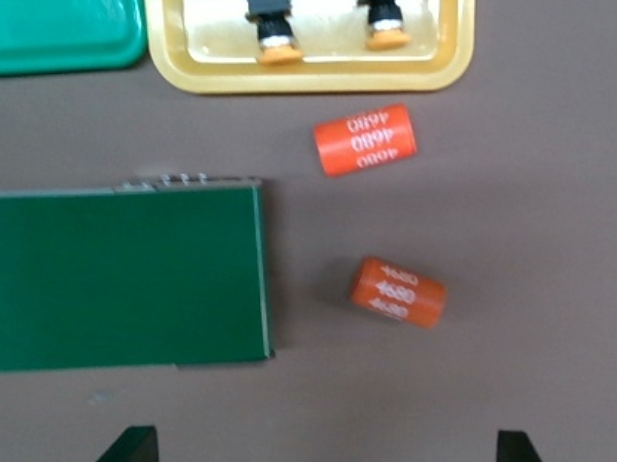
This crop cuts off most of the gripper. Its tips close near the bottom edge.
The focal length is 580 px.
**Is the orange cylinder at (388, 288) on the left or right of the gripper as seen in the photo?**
Right.

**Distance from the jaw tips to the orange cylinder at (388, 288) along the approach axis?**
About 353 mm.

